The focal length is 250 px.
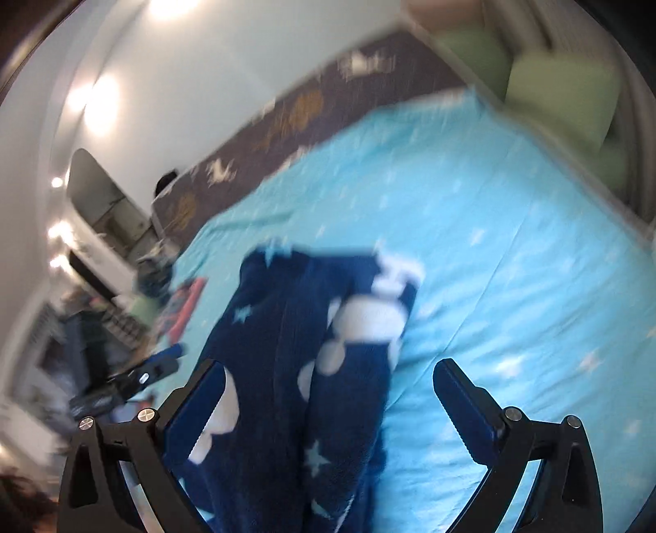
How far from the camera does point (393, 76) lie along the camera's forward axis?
69.3cm

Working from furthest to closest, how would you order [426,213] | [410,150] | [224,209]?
1. [224,209]
2. [410,150]
3. [426,213]

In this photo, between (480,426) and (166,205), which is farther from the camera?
(166,205)

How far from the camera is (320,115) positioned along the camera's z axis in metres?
0.862

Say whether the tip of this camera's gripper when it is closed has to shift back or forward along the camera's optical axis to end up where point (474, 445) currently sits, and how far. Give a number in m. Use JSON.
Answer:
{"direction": "back", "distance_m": 0.068}

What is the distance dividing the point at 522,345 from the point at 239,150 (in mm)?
1348

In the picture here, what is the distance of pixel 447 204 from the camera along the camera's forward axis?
0.337m

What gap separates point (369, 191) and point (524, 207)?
294 millimetres

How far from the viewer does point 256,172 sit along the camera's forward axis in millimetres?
1034

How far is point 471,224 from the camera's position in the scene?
287mm

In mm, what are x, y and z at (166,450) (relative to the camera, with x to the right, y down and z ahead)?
(-48, 48, 51)

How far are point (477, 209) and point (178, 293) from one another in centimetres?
85.4

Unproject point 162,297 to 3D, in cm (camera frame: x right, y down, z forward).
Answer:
(-94.1, 5.7, 120.7)

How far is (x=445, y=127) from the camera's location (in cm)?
60.6

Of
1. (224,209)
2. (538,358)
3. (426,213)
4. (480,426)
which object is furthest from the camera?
(224,209)

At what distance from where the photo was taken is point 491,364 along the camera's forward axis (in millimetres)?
162

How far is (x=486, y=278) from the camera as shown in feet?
0.725

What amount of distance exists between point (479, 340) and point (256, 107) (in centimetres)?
140.7

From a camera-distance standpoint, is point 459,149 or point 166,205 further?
point 166,205

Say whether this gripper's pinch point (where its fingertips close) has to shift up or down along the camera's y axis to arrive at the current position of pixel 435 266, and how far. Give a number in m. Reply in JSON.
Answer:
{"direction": "up", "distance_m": 0.059}

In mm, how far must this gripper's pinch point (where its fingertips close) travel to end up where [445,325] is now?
128

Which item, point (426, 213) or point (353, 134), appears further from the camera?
point (353, 134)

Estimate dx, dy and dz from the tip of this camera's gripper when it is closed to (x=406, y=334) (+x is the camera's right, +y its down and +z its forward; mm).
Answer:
(69, 6, 90)

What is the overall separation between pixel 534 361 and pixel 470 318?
7.4 centimetres

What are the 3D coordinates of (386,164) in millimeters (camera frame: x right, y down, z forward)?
(171, -363, 676)

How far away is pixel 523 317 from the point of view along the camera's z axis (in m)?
0.174

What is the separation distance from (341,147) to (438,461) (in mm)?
871
